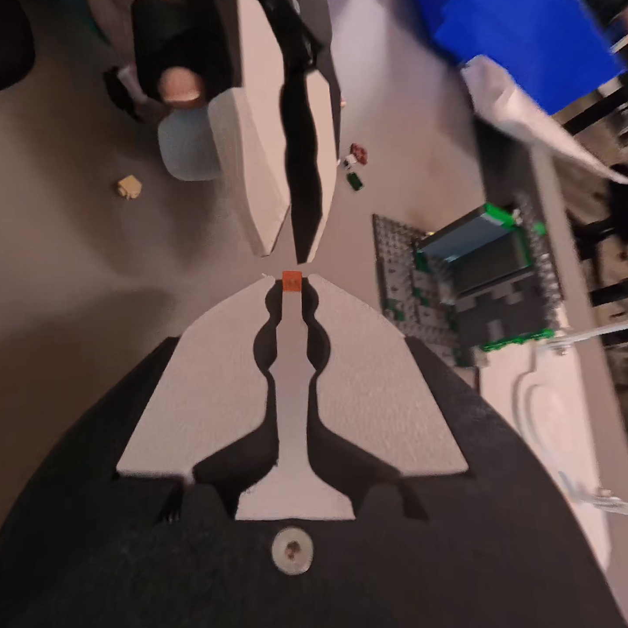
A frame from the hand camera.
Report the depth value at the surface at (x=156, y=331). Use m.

Depth: 0.184 meters.

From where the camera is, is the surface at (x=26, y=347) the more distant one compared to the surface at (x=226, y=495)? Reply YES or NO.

YES

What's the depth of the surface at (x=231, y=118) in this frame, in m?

The surface at (x=231, y=118) sits about 0.115 meters away.

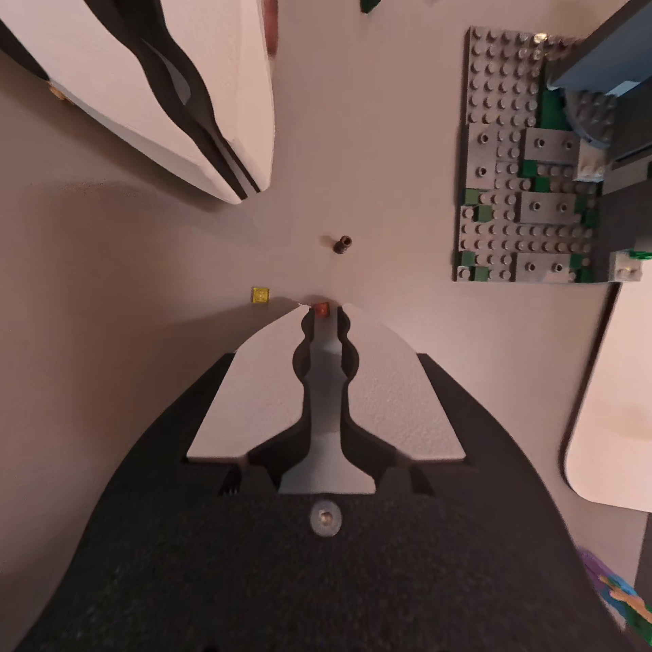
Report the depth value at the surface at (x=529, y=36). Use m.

Depth: 0.143 meters.

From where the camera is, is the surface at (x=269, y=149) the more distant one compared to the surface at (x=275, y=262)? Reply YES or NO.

NO

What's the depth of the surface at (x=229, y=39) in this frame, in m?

The surface at (x=229, y=39) sits about 0.071 meters away.

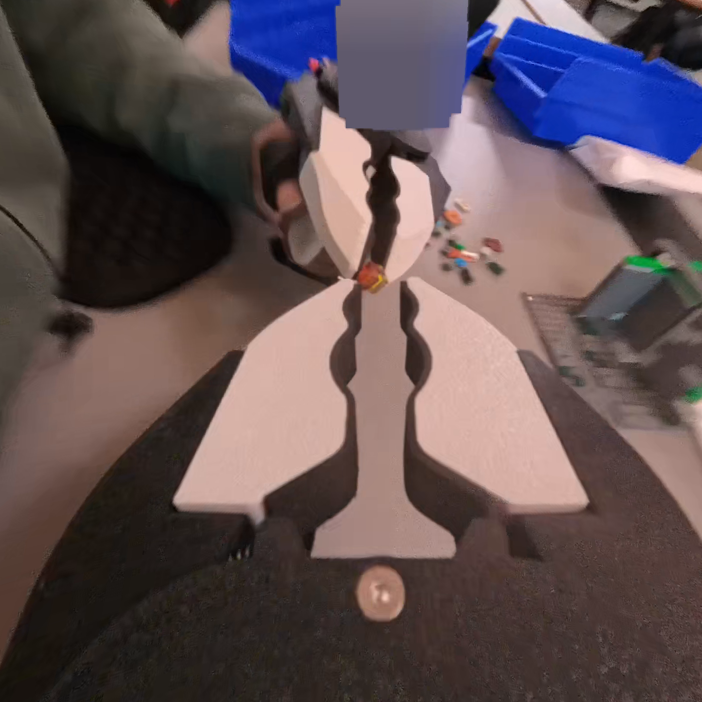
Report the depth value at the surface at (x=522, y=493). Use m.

Depth: 0.066 meters.

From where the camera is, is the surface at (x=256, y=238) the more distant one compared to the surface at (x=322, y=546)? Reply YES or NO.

YES

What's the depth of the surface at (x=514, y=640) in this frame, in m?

The surface at (x=514, y=640) sits about 0.048 meters away.

